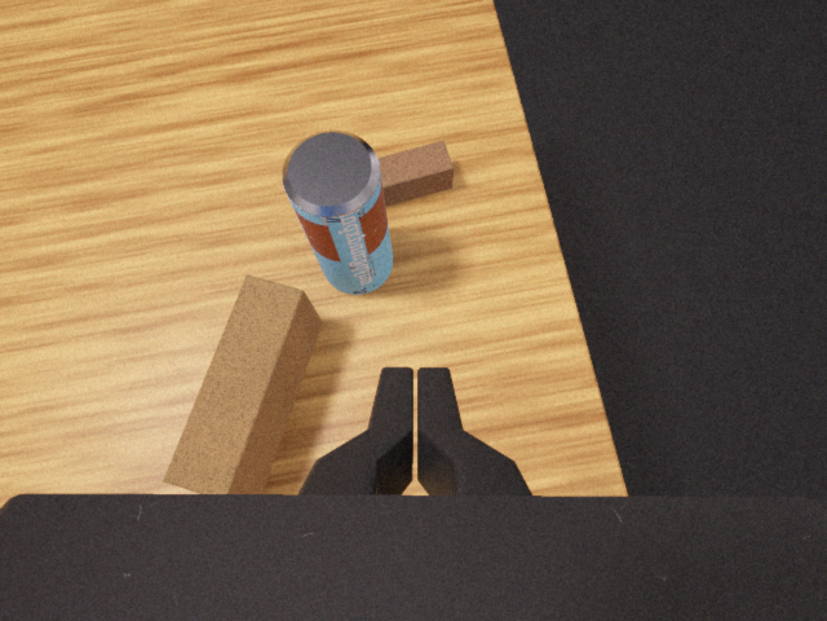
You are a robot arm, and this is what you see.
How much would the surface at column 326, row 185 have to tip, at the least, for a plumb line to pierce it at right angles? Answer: 0 deg
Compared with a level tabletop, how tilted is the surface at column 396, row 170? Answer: 0 deg
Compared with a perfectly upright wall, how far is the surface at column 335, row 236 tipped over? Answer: 0 deg
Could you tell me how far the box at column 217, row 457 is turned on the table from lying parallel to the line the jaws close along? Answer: 74 deg
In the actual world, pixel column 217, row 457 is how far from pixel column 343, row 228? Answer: 14.7 centimetres
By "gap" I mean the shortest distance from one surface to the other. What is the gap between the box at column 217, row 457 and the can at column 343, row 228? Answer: 2.6 centimetres
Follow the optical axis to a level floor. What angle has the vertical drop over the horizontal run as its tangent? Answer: 72 deg
